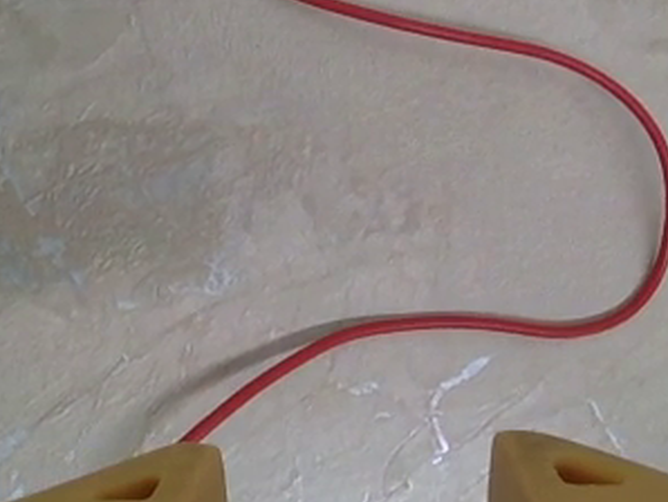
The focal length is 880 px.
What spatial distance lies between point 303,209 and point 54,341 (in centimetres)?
6.4

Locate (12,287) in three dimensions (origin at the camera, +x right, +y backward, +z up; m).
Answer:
(-0.069, -0.190, -0.008)

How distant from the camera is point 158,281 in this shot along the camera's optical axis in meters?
0.200

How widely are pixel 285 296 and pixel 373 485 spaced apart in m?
0.051

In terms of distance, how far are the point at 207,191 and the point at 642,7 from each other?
136 millimetres

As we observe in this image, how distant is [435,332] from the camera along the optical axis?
0.223 m

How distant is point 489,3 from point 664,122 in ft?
0.207

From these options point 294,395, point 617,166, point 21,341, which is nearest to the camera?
point 21,341

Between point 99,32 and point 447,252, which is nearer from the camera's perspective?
point 99,32

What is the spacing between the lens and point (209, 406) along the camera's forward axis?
0.672 ft

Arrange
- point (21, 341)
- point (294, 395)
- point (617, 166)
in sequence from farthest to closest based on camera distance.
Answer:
point (617, 166) → point (294, 395) → point (21, 341)

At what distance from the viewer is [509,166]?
0.751 ft

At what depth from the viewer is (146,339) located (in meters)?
0.200

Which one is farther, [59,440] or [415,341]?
[415,341]

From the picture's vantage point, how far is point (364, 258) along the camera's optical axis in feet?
0.710

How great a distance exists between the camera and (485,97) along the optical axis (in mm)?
226

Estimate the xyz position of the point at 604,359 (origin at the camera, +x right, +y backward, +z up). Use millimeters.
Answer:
(73, -239, -29)

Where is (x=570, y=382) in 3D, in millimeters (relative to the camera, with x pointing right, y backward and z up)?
(63, -236, -34)

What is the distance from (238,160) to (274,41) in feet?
0.099

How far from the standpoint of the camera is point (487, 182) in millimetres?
227

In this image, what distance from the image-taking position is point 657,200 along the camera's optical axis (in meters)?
0.245

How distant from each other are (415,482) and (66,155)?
11.5cm
